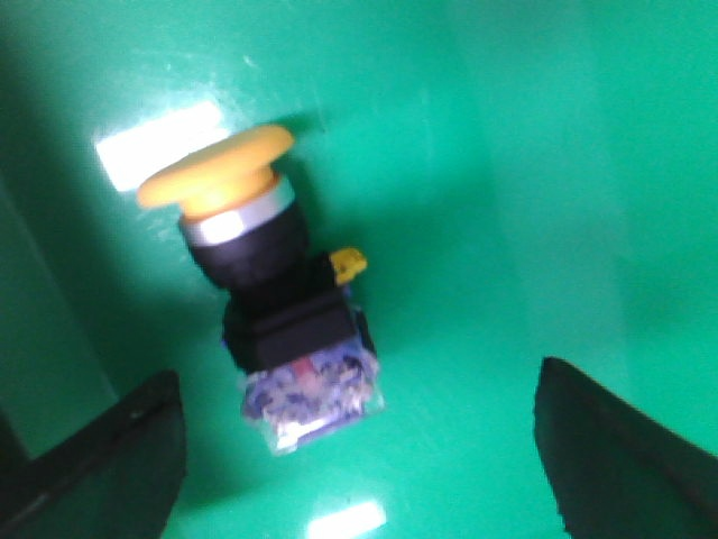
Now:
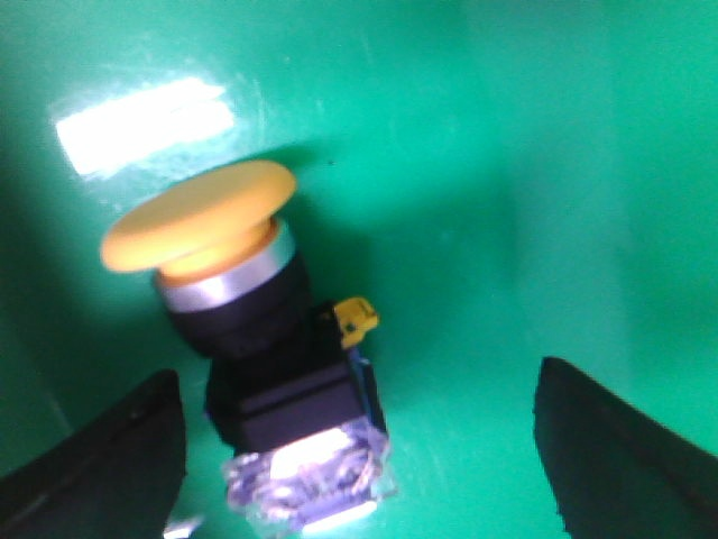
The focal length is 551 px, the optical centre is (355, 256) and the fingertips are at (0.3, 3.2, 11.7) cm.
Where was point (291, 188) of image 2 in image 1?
[290, 142]
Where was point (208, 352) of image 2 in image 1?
[223, 282]
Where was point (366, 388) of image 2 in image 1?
[357, 320]
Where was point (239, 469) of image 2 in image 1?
[251, 386]
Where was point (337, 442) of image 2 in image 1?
[333, 362]
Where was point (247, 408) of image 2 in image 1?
[257, 329]
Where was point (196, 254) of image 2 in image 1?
[214, 189]
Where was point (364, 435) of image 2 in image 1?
[356, 355]
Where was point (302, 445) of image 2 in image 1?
[303, 362]
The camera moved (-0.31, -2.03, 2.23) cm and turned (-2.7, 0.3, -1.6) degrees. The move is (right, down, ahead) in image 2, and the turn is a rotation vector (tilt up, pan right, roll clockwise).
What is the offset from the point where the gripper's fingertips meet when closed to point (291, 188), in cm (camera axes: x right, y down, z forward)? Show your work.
Match in image 1: (290, 142)
Lens distortion: small
Corrected for the turn = (290, 142) rotated by (2.7, -0.3, 1.6) degrees = (290, 113)
Parallax in y = 113 - 188 = -75 px
Pixels from centre = 113 - 256 = -143 px
Depth = (focal length · move down - pixels from centre · move ahead) / parallax = (551 · (-2.03) - (-143) · 2.23) / (-75) = (-1118.53 - (-318.89)) / (-75) = -799.64 / (-75) = 10.7 cm
Right of the camera = (x - centre x) · depth / focal length = (291 - 355) · 10.7 / 551 = -1.2 cm
Down from the camera = (y - centre y) · depth / focal length = (188 - 256) · 10.7 / 551 = -1.3 cm
Offset = (right, down, depth) - fingertips = (-1.2, -1.3, 10.7) - (0.3, 3.2, 11.7) = (-1.5, -4.5, -1.0) cm
Would closing now pinch that exact spot? no
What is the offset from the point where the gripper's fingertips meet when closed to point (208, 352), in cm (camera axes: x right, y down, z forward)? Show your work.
Match in image 1: (223, 282)
Lens distortion: small
Corrected for the turn = (223, 282) rotated by (2.7, -0.3, 1.6) degrees = (220, 252)
Parallax in y = 252 - 352 = -100 px
Pixels from centre = 252 - 256 = -4 px
Depth = (focal length · move down - pixels from centre · move ahead) / parallax = (551 · (-2.03) - (-4) · 2.23) / (-100) = (-1118.53 - (-8.92)) / (-100) = -1109.61 / (-100) = 11.1 cm
Right of the camera = (x - centre x) · depth / focal length = (208 - 355) · 11.1 / 551 = -3.0 cm
Down from the camera = (y - centre y) · depth / focal length = (352 - 256) · 11.1 / 551 = 1.9 cm
Offset = (right, down, depth) - fingertips = (-3.0, 1.9, 11.1) - (0.3, 3.2, 11.7) = (-3.3, -1.3, -0.6) cm
Would closing now pinch that exact spot? maybe
